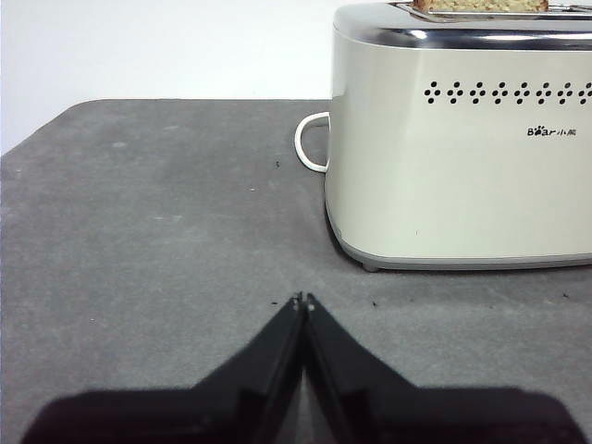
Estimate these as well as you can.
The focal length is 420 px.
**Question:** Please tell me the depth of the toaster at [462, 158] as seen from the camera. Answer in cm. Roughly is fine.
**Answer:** 28

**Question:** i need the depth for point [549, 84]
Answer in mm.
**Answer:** 249

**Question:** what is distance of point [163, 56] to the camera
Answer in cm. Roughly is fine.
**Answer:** 70

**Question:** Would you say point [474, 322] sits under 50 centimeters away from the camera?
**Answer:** yes

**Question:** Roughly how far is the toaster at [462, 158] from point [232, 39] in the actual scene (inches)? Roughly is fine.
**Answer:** 21

